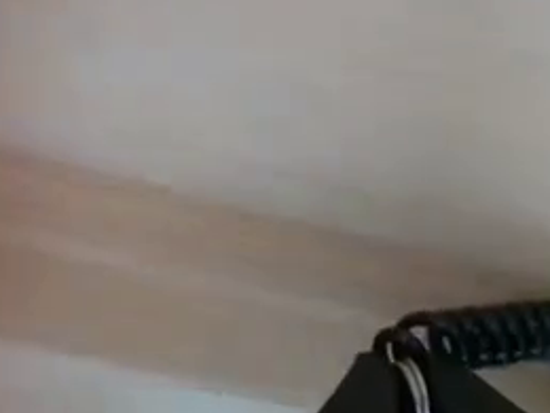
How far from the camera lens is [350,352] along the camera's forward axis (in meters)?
0.126

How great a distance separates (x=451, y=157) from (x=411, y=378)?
0.040 metres

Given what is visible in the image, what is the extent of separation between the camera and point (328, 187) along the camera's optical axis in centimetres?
11.7

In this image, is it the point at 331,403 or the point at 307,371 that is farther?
the point at 307,371

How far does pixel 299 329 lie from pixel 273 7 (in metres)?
0.056

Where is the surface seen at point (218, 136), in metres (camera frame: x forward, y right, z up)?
(0.116, -0.009, 0.011)

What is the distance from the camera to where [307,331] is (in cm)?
12.5

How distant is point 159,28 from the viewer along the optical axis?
4.40 inches

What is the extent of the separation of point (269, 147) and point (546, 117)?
0.152 ft

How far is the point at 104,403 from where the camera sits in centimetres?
13.1

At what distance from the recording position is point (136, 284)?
0.409 ft

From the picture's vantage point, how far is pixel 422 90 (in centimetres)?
11.2

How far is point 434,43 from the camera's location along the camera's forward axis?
109 mm

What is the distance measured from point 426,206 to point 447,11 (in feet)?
0.104

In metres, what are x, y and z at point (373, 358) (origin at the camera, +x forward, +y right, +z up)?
(0.099, 0.015, -0.023)

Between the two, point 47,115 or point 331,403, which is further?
point 47,115

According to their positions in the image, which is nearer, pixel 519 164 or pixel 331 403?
pixel 331 403

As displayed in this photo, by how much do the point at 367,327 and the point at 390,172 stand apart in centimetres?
2.9

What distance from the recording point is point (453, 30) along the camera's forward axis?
4.28 inches

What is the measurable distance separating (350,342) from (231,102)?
0.048 m

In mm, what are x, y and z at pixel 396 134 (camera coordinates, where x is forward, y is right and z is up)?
(114, 20, 12)
